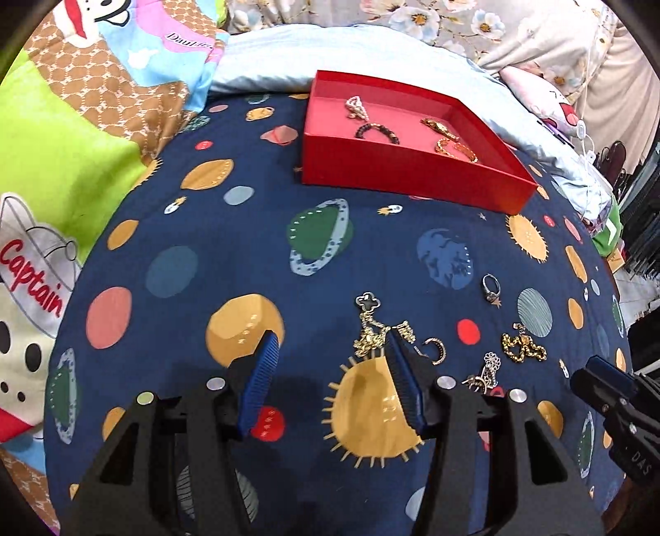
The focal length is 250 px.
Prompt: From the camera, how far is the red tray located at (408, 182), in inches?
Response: 8.0 in.

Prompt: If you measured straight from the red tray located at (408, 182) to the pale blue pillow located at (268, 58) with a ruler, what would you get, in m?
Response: 0.405 m.

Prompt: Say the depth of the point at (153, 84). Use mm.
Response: 229 mm.

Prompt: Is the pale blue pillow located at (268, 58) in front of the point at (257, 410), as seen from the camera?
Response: No.

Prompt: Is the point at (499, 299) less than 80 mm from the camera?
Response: No.

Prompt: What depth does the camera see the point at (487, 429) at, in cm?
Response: 5.9 cm.

